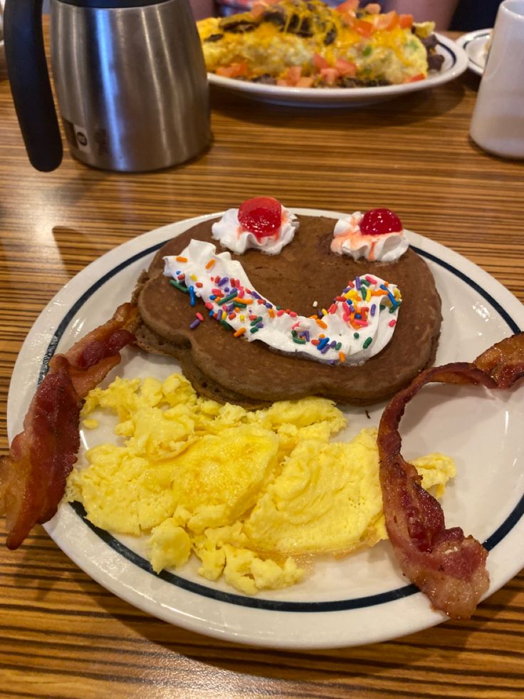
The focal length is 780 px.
> How far back from the lens is the smiley face pancake at pixel x=290, y=311? I need it in m. A rough figure will do. Tell me briefly.
0.43 meters.
> The chocolate pancake at pixel x=297, y=293, length end to end? I need it in m. A rough figure will do. Answer in a sentence.
I make the chocolate pancake at pixel x=297, y=293 about 0.17 meters.
> check: width of the maraschino cherry at pixel x=260, y=216 < 0.05 meters? True or false?
true
> Actual length of the scrambled egg at pixel x=234, y=482, please. I need it in m. A rough figure will do. Tell me briefly.
Roughly 0.17 meters at its longest.
